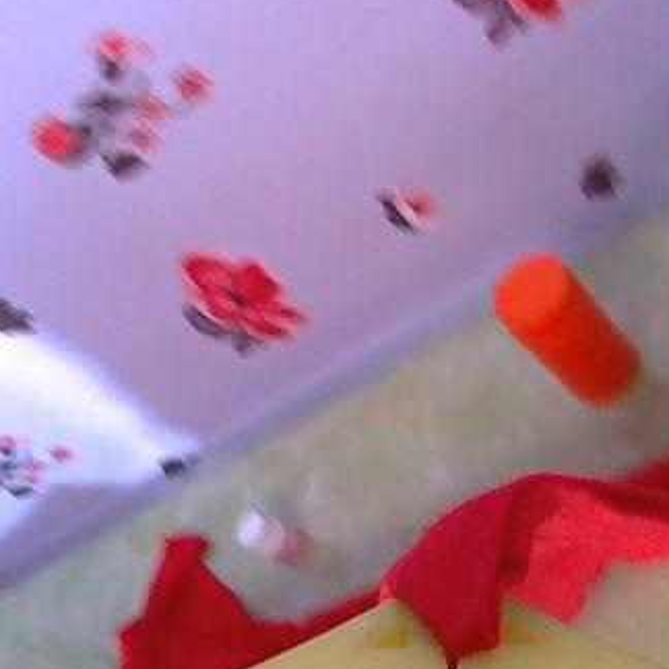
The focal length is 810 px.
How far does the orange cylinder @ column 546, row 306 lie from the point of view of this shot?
Somewhere near 0.464 metres.
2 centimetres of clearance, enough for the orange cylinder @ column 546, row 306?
No
